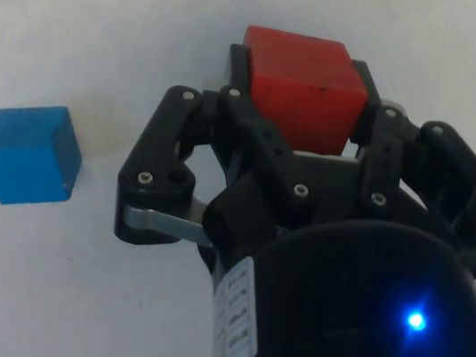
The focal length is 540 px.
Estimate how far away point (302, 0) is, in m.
0.35
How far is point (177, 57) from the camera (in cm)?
37.4
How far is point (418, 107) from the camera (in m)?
0.41
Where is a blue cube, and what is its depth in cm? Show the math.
Position in the image: (32, 154)
Opposite edges: (27, 108), (32, 202)
Span in pixels = √((32 - 27)² + (202 - 108)²) = 94 px
Physical span ≈ 6.8 cm
Distance from the camera = focal length × physical span / span in pixels = 540 × 6.8 / 94 = 39.1 cm
